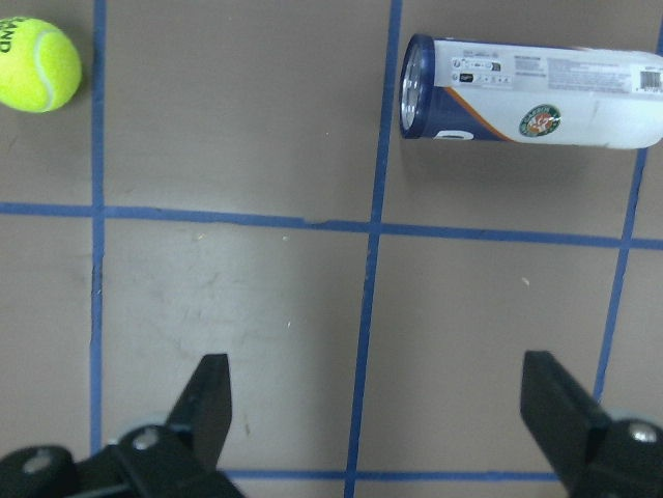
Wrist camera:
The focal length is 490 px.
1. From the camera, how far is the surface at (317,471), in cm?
Roughly 46.4 centimetres from the viewpoint.
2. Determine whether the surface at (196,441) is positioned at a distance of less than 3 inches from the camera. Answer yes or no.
No
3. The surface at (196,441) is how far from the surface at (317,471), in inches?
Looks like 15.4 inches.
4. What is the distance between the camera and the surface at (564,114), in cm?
That's 35.8 centimetres.
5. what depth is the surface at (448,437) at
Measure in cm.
Roughly 46.9 centimetres from the viewpoint.
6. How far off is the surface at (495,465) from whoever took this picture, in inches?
The surface at (495,465) sits about 18.8 inches away.
